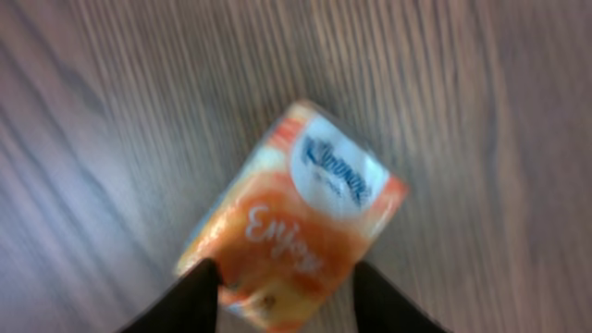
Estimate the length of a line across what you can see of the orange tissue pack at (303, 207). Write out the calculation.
Actual span ≈ 7.0 cm
Edge pixels: (229, 310), (356, 137)
Span in pixels = √((356 − 229)² + (310 − 137)²) = 215 px
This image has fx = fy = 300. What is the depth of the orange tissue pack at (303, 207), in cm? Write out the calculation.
Depth = focal length × actual span ÷ span in pixels = 300 × 7.0 ÷ 215 = 9.8 cm
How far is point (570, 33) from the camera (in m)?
0.125
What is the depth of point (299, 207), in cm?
9.4
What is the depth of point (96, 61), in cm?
12.1
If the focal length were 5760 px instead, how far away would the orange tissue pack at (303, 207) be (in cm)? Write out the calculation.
Depth = focal length × actual span ÷ span in pixels = 5760 × 7.0 ÷ 215 = 187.5 cm
